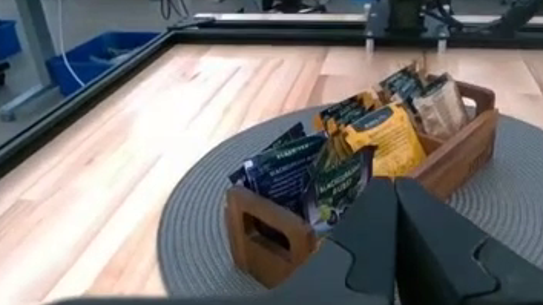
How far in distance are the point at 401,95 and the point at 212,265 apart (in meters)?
0.200

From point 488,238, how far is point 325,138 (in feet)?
0.852

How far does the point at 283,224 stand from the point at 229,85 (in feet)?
1.248

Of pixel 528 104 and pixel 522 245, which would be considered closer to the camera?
pixel 522 245

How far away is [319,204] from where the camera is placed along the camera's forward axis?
294 mm

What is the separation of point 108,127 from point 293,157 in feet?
1.006

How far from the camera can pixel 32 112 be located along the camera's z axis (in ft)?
8.985

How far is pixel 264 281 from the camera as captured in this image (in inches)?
12.96

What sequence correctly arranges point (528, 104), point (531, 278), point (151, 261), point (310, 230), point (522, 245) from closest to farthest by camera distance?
point (531, 278) < point (310, 230) < point (522, 245) < point (151, 261) < point (528, 104)

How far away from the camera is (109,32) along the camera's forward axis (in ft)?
10.469

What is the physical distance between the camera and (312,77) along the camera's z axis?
0.641 meters

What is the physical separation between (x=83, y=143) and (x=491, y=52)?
540 mm

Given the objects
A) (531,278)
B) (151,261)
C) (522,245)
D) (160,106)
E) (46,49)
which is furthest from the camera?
(46,49)

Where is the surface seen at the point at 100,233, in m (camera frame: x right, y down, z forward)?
(-0.126, 0.060, 0.403)

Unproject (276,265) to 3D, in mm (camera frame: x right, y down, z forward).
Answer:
(5, 68, 310)

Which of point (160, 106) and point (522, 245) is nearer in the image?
point (522, 245)

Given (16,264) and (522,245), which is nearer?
(522,245)

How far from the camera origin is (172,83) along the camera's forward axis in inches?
26.01

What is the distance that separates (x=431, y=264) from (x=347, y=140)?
28.5 cm

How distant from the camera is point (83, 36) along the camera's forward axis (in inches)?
129.82

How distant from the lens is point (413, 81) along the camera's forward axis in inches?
16.57

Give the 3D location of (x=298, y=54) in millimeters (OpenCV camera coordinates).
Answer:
(41, -144, 723)

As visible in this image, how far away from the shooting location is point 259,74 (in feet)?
2.185
